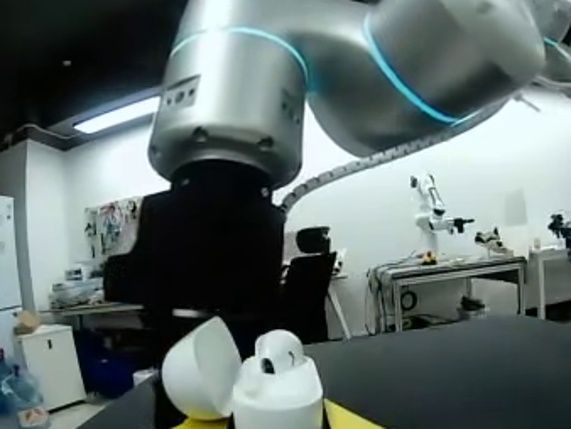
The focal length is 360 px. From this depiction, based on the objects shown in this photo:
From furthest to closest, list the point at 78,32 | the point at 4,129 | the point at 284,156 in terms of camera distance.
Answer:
the point at 4,129 > the point at 78,32 > the point at 284,156

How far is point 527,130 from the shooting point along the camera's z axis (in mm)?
2925

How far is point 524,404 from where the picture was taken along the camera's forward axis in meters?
0.243

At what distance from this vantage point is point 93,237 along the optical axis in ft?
11.013

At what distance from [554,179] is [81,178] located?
4.962 meters

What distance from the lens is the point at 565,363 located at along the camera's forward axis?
0.297 meters

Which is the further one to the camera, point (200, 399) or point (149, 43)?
point (149, 43)

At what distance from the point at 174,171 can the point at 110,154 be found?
12.594 ft

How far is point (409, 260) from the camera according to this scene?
270.4 centimetres

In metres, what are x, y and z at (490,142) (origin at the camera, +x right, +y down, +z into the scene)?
(1.937, -0.753, 2.962)

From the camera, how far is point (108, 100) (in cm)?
311.5

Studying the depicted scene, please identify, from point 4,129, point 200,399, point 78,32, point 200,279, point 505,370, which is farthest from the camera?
point 4,129

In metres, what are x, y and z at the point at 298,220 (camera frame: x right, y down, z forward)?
(0.111, 0.051, 3.124)

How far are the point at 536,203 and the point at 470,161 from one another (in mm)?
780

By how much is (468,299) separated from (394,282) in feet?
3.613

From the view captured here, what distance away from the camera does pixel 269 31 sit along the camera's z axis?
20.4 cm

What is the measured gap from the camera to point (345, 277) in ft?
9.694

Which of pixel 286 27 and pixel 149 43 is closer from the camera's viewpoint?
pixel 286 27

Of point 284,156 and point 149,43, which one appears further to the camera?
point 149,43

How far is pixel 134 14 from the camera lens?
105.05 inches

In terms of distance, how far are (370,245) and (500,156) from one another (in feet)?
5.144

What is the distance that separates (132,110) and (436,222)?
278.0cm

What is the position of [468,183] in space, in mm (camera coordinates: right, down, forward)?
(1652, -333, 2935)
